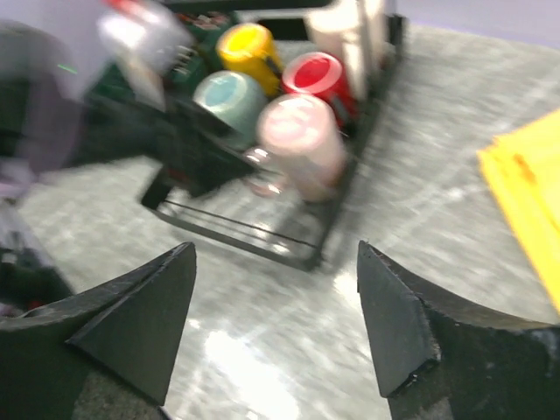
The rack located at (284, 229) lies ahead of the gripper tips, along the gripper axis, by 20.5 cm.
